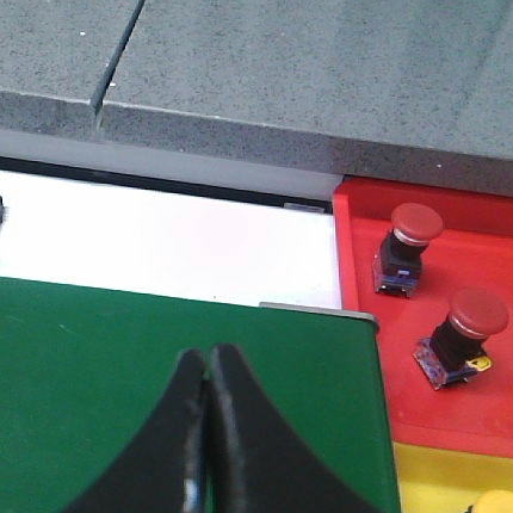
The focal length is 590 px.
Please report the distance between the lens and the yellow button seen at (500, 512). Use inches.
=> 11.6 in
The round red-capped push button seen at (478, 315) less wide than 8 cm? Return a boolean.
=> true
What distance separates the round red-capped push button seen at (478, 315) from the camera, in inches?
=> 15.0 in
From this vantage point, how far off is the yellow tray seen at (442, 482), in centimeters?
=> 37.7 cm
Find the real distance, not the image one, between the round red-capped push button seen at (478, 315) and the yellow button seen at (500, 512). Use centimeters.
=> 12.6 cm
